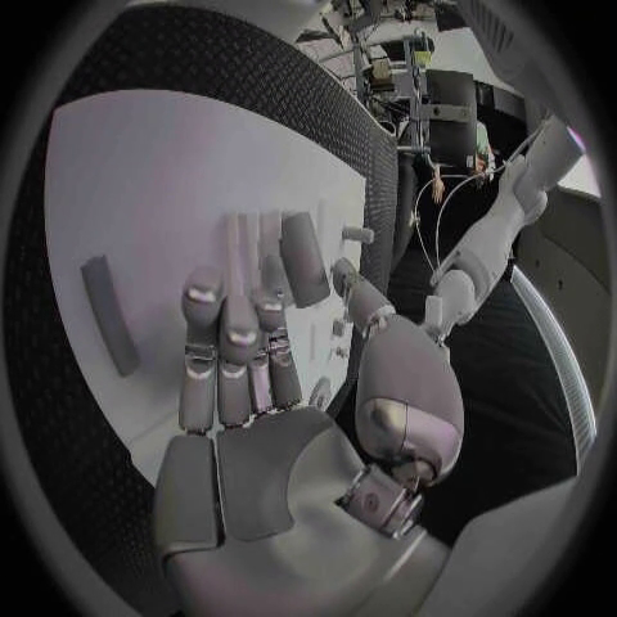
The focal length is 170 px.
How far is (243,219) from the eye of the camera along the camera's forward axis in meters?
0.115

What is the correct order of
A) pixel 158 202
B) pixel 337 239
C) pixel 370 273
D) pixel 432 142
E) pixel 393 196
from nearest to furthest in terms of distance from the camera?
pixel 158 202, pixel 337 239, pixel 370 273, pixel 393 196, pixel 432 142

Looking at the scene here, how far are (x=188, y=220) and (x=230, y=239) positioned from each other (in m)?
0.032

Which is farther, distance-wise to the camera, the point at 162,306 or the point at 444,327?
the point at 444,327

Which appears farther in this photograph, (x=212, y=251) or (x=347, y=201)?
(x=347, y=201)

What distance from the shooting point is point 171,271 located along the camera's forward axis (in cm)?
8.5

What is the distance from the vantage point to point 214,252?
0.105m

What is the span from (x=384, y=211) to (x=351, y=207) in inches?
9.51

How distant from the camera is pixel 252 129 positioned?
0.102 meters

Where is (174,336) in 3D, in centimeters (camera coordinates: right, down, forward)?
(-8.4, 1.5, 9.3)

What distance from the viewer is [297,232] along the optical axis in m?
0.130

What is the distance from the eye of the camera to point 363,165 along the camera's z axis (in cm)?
26.6

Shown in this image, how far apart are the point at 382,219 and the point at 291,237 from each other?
15.25 inches

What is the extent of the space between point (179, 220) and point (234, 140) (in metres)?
0.060

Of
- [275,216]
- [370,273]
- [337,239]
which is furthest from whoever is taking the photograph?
[370,273]

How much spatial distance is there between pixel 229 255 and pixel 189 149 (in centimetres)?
6.4

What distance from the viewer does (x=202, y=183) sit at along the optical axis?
87 mm

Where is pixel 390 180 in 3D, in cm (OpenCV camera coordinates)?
(25.7, -30.4, 42.9)

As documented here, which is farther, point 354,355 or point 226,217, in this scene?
point 354,355

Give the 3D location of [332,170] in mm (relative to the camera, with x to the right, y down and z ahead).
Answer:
(36, -139, 192)

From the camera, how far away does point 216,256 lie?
0.352 ft

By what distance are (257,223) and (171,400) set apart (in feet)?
0.404

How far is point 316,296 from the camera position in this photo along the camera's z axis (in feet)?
0.468
